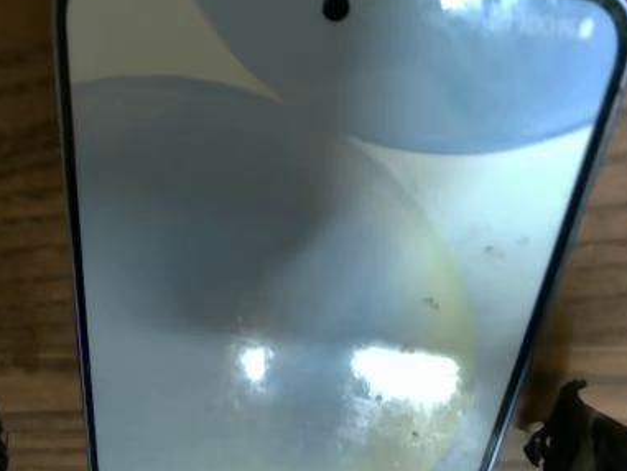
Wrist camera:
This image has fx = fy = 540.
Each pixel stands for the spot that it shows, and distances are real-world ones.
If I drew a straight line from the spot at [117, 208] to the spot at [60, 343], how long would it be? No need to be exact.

Somewhere around 4 centimeters.

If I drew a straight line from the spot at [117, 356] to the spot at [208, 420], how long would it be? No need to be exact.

Somewhere around 2 centimeters.

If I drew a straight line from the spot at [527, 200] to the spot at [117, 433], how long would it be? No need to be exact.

Somewhere around 8 centimeters.

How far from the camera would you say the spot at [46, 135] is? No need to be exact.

Somewhere near 8 centimeters.

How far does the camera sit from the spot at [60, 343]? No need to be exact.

Around 10 centimeters.

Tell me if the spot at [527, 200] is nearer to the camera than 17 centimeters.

Yes

